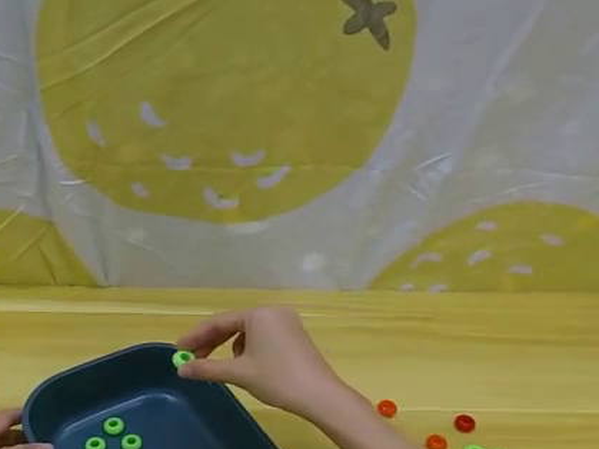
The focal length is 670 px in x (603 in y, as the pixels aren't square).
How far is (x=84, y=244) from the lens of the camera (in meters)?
0.692

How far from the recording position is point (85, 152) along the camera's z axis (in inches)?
24.02

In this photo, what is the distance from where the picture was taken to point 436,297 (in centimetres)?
78.5

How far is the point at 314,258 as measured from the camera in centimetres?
74.0

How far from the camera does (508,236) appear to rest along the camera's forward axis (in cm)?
75.4

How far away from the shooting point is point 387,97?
63.7 centimetres

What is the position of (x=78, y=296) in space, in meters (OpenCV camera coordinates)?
(-0.243, 0.087, 0.716)

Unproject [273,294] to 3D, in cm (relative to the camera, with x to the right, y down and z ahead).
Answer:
(-3.0, 8.7, 76.6)

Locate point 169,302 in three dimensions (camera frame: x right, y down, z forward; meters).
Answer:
(-0.144, 0.096, 0.740)

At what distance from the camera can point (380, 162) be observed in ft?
2.222

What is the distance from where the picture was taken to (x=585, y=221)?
755 mm

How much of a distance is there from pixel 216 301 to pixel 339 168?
0.216 meters

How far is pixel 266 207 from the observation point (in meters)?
0.687

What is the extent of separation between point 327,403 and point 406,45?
1.158 ft
